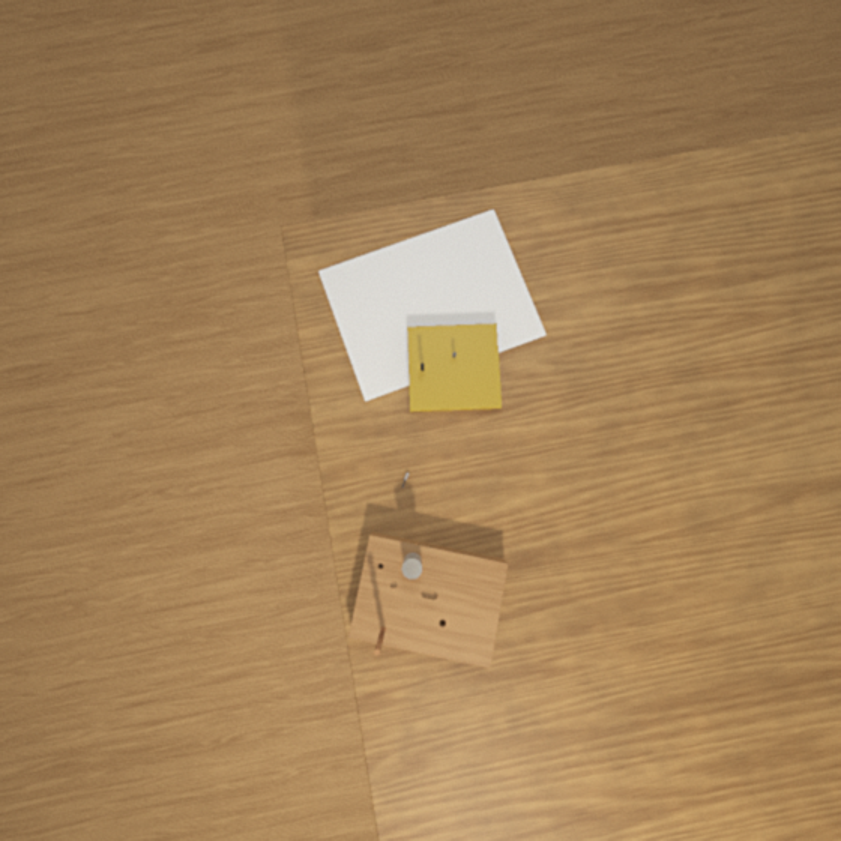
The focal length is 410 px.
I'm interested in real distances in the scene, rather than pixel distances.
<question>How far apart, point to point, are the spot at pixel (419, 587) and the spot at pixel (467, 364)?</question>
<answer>0.305 m</answer>
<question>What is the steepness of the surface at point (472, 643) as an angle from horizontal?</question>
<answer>0°</answer>
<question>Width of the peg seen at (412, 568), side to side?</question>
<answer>0.024 m</answer>
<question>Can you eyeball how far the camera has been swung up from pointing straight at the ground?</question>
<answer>7°</answer>
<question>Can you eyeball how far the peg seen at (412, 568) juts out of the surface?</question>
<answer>0.034 m</answer>
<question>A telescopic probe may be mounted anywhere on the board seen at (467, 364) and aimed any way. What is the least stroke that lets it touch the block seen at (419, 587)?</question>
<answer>0.172 m</answer>
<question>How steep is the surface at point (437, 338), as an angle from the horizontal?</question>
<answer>0°</answer>
